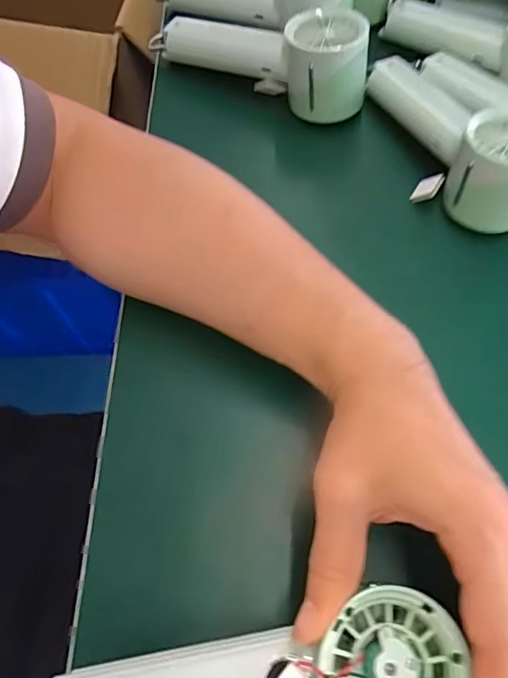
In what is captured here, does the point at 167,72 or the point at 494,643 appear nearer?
the point at 494,643

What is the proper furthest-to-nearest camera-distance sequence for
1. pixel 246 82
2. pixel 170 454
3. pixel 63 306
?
1. pixel 63 306
2. pixel 246 82
3. pixel 170 454

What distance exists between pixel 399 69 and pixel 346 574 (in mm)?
387

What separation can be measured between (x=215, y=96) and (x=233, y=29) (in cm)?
5.8

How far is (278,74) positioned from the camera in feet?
1.311

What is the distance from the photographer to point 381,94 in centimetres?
40.9

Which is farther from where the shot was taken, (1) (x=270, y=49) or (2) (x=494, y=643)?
(1) (x=270, y=49)

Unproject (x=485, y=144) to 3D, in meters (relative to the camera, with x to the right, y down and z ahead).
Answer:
(0.152, -0.128, 0.322)

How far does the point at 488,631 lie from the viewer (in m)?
0.199

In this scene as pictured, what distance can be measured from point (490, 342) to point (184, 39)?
1.203 feet

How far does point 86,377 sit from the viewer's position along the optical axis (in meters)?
1.197

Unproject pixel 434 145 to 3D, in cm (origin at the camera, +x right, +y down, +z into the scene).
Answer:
(13.7, -14.7, 37.4)

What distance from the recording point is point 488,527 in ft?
0.653

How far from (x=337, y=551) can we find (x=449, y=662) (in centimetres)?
6.5

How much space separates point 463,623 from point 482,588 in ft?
0.058

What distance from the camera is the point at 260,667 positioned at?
0.227 metres

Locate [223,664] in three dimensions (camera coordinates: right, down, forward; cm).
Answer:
(-1.3, 14.1, 23.0)

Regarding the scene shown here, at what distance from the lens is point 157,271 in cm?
31.4

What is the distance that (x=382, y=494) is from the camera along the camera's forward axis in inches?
8.45

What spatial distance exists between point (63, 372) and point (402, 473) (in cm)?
108.8

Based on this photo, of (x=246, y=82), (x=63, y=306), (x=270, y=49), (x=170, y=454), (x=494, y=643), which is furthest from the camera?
(x=63, y=306)

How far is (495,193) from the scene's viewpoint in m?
0.322

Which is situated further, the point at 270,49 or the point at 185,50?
the point at 185,50
